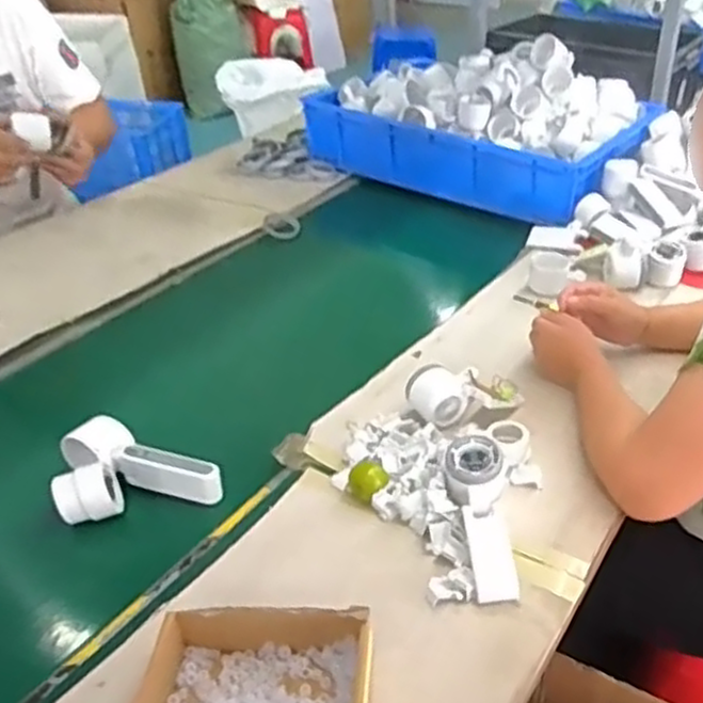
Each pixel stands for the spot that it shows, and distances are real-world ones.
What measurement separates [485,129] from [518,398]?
78.5 centimetres

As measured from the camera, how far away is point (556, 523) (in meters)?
0.763

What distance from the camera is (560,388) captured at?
976mm

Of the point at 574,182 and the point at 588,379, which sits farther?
the point at 574,182

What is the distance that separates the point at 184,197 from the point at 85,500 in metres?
0.936

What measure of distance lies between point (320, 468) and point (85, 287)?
594 millimetres

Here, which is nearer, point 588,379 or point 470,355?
point 588,379

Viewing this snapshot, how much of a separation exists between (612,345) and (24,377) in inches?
30.36

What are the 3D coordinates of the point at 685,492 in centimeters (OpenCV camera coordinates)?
(33.5, 13.9, 70.6)

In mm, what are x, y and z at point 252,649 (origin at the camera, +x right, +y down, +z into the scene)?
(-80, 253, 644)

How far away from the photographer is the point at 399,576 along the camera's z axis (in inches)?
28.33

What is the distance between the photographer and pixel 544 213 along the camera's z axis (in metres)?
1.402

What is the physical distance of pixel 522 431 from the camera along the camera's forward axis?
0.845 m

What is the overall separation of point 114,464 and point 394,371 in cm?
36.0

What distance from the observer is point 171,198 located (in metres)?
1.622

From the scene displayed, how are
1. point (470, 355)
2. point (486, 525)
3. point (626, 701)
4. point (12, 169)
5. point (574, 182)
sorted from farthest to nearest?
1. point (12, 169)
2. point (574, 182)
3. point (470, 355)
4. point (626, 701)
5. point (486, 525)

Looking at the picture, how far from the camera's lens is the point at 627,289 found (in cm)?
117.4

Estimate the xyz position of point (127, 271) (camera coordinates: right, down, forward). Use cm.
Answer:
(-33.2, -11.3, 131.4)

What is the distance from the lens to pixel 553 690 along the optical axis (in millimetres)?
829

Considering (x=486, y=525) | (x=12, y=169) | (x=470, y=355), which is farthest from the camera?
(x=12, y=169)

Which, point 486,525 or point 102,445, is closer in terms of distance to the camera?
point 486,525

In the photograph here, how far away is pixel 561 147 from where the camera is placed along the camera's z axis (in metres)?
1.482

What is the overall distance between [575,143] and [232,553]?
109.4 cm
